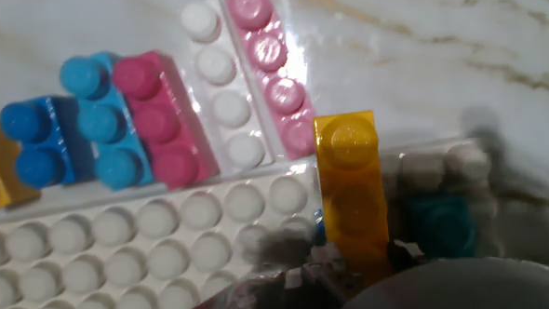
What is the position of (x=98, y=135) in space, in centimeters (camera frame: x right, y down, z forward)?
(-11.3, -1.2, 27.7)

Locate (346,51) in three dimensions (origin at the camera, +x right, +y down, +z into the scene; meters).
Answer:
(0.054, -0.077, 0.315)

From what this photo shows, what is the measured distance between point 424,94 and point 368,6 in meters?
0.077

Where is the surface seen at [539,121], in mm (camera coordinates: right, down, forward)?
(199, -25, 312)

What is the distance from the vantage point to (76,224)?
301 mm

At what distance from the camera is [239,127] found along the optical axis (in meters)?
0.305

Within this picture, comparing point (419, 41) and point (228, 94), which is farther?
point (419, 41)

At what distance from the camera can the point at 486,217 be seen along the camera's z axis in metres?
0.287

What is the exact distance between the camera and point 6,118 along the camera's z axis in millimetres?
282

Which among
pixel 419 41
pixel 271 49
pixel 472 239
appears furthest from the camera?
pixel 419 41

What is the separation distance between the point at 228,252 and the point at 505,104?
0.764 feet

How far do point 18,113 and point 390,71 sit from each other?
0.845 feet

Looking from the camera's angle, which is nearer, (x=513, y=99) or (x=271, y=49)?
(x=271, y=49)

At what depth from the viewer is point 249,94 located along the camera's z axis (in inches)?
12.01

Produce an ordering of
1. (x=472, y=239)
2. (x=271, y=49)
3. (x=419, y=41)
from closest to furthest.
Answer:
(x=472, y=239) → (x=271, y=49) → (x=419, y=41)

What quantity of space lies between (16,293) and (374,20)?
1.074 feet

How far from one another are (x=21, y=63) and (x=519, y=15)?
37.5cm

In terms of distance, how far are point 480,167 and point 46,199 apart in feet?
1.068

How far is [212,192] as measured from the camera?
1.017 feet

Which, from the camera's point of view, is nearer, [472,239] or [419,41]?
[472,239]

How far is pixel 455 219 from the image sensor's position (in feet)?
0.820

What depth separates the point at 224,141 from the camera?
0.307m

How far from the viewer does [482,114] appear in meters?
0.314
